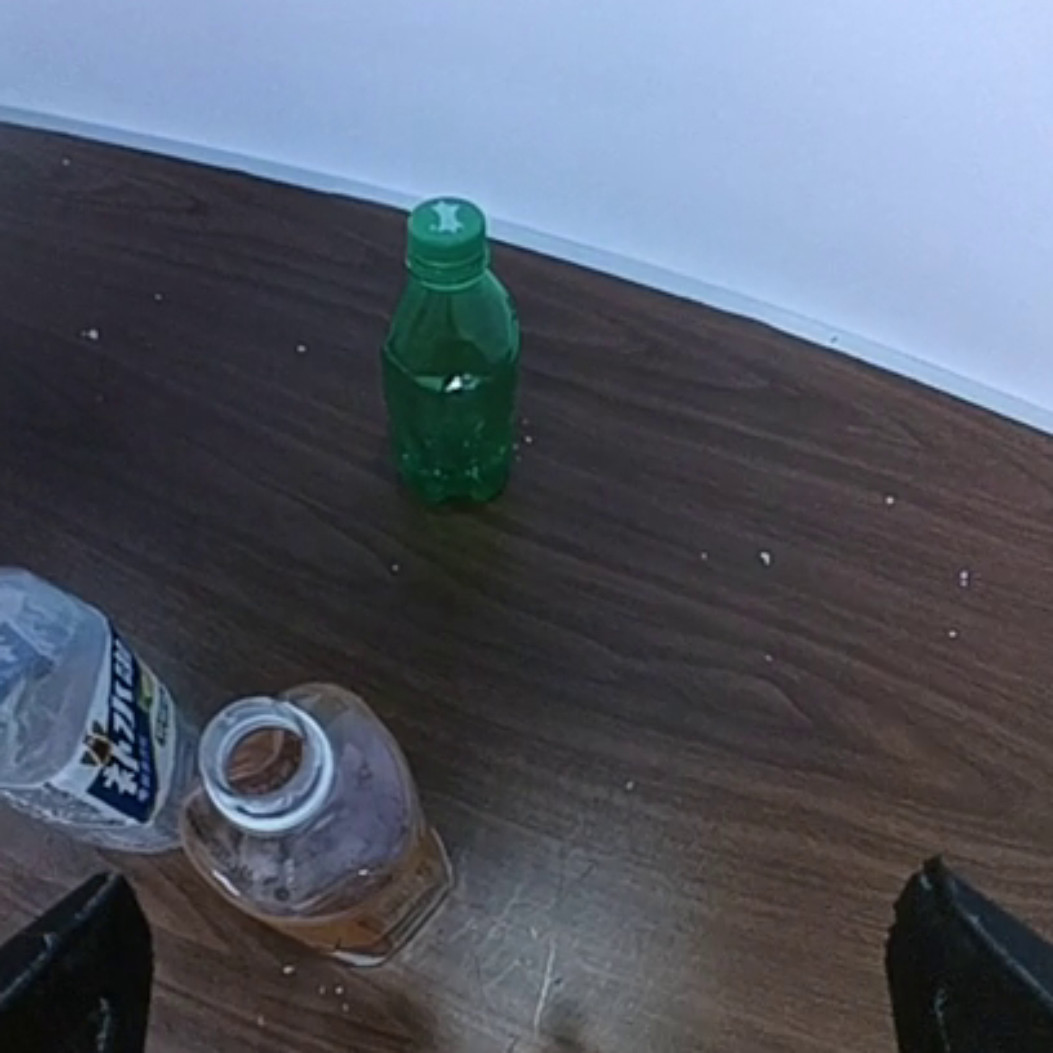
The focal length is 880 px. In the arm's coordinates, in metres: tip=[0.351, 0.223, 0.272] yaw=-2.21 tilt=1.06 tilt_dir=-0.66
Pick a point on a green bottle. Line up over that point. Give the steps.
Green bottle: at (452, 341)
Spot straight below the gripper: (507, 1011)
Gap right in the image ≈ -0.020 m
Gap up in the image ≈ 0.234 m
Image right, in the arm's axes = (cos(yaw), sin(yaw)) = (cos(-2.21), sin(-2.21)) = (-0.597, -0.803)
Image up, in the arm's axes = (-sin(yaw), cos(yaw)) = (0.803, -0.597)
Move = gap right × image right + gap up × image up = -0.020 × (-0.597, -0.803) + 0.234 × (0.803, -0.597) = (0.200, -0.124) m
Target = tip + move = (0.351, 0.223) + (0.200, -0.124) = (0.551, 0.099) m
Distance to move = √(0.200² + (-0.124)²) = 0.235 m
Lined up before the move (within 0.02 m)? 0.235 ≥ 0.02, so no
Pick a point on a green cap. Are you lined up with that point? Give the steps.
Green cap: at (447, 251)
Spot straight below the gripper: (507, 1011)
Gap right in the image ≈ -0.020 m
Gap up in the image ≈ 0.240 m
Image right, in the arm's axes = (cos(yaw), sin(yaw)) = (cos(-2.21), sin(-2.21)) = (-0.597, -0.803)
Image up, in the arm's axes = (-sin(yaw), cos(yaw)) = (0.803, -0.597)
Move = gap right × image right + gap up × image up = -0.020 × (-0.597, -0.803) + 0.240 × (0.803, -0.597) = (0.205, -0.127) m
Target = tip + move = (0.351, 0.223) + (0.205, -0.127) = (0.556, 0.096) m
Distance to move = √(0.205² + (-0.127)²) = 0.241 m
Lined up (within 0.02 m)? 0.241 ≥ 0.02, so no
